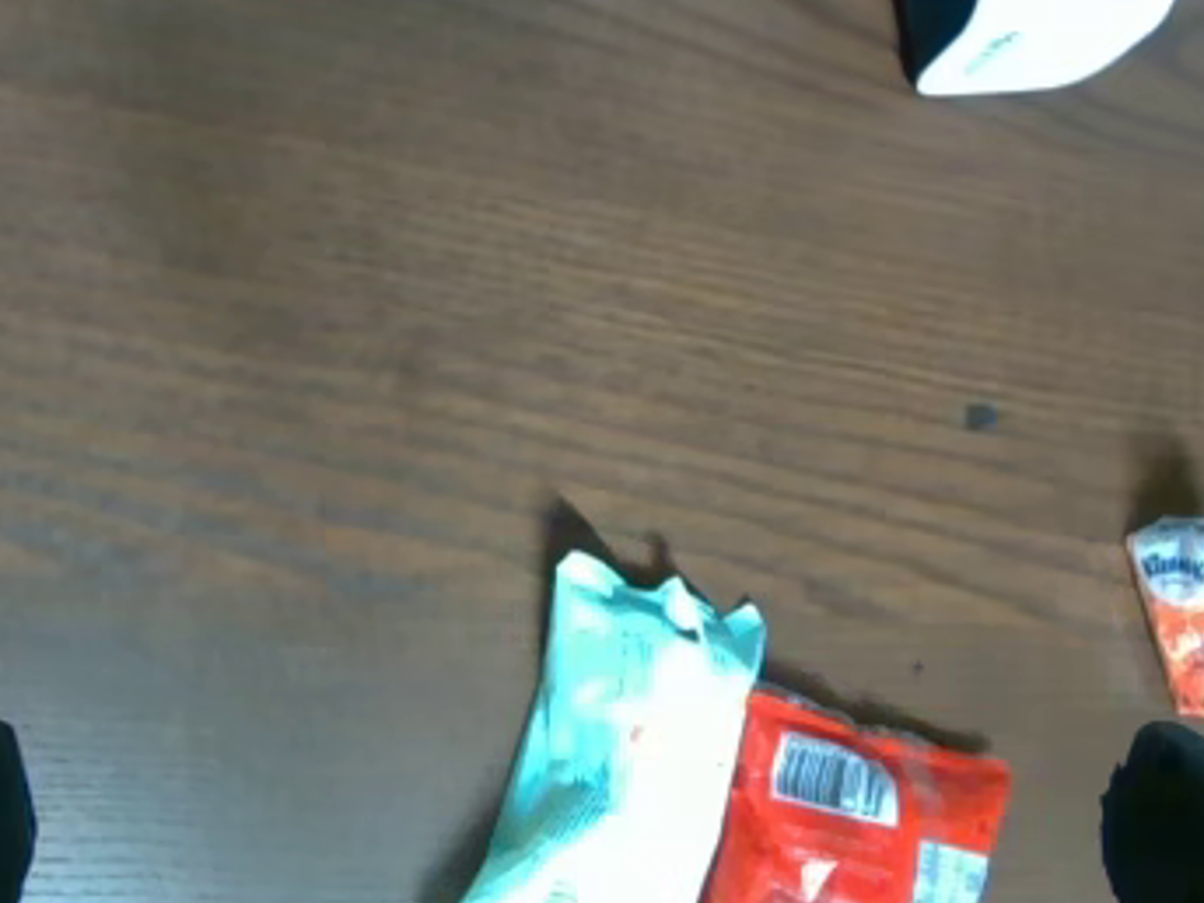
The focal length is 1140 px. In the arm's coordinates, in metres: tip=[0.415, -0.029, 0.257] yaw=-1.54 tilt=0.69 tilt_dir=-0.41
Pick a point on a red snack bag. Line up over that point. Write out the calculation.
Red snack bag: pixel (866, 806)
Where the gripper would land: (263, 623)
Offset right in the picture ≈ 0.188 m
Offset up in the picture ≈ -0.059 m
Picture right, in the arm's axes = (cos(yaw), sin(yaw)) = (cos(-1.54), sin(-1.54)) = (0.031, -1.000)
Picture up, in the arm's axes = (-sin(yaw), cos(yaw)) = (1.000, 0.031)
Move = offset right × picture right + offset up × picture up = 0.188 × (0.031, -1.000) + (-0.059) × (1.000, 0.031) = (-0.053, -0.190) m
Goal = tip + move = (0.415, -0.029) + (-0.053, -0.190) = (0.362, -0.219) m
Length of the move = √((-0.053)² + (-0.190)²) = 0.197 m
Lined up to begin with (within 0.02 m)? 0.197 ≥ 0.02, so no
